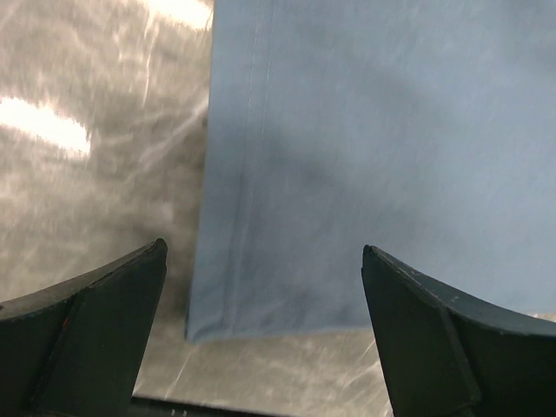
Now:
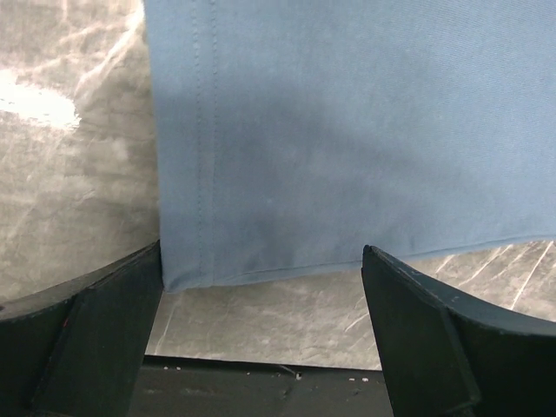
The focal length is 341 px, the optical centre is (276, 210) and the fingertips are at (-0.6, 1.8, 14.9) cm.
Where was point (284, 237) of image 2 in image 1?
[299, 297]
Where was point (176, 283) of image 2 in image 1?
[200, 334]
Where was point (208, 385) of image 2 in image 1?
out of view
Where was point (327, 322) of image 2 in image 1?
[328, 377]
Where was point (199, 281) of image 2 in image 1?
[220, 333]
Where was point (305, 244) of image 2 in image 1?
[316, 305]
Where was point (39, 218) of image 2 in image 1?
[86, 264]
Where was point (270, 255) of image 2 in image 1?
[285, 313]
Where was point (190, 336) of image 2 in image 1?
[200, 383]
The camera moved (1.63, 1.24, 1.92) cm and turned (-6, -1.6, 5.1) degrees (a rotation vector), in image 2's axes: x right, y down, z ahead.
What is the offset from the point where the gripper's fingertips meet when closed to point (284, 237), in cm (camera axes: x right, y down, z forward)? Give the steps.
Match in image 1: (299, 297)
Lens distortion: small
With the camera's turn undone = (299, 297) rotated by (6, 1.6, -5.1) degrees = (314, 257)
Disparity in x = 314 - 284 = 30 px
Pixels from centre = 314 - 276 = 38 px
Depth = (focal length × move right - pixels from centre × move ahead) / disparity = (341 × 1.63 - 38 × 1.92) / 30 = (555.83 - 72.96) / 30 = 482.87 / 30 = 16.1 cm
Right of the camera = (x - centre x) × depth / focal length = (284 - 276) × 16.1 / 341 = 0.4 cm
Down from the camera = (y - centre y) × depth / focal length = (237 - 210) × 16.1 / 341 = 1.3 cm
Offset = (right, down, depth) - fingertips = (0.4, 1.3, 16.1) - (-0.6, 1.8, 14.9) = (1.0, -0.5, 1.2) cm
If I closed now, would that point be between the fingertips? maybe
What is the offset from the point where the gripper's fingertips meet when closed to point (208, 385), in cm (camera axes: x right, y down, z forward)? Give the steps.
Match in image 1: out of view, so can't triangulate
Estimated depth ≈ 19.4 cm
Right of the camera = (x - centre x) × depth / focal length = (208 - 276) × 19.4 / 341 = -3.9 cm
Down from the camera = (y - centre y) × depth / focal length = (385 - 210) × 19.4 / 341 = 10.0 cm
Offset = (right, down, depth) - fingertips = (-3.9, 10.0, 19.4) - (-0.6, 1.8, 14.9) = (-3.3, 8.2, 4.5) cm
If I closed now, would that point be between the fingertips? no
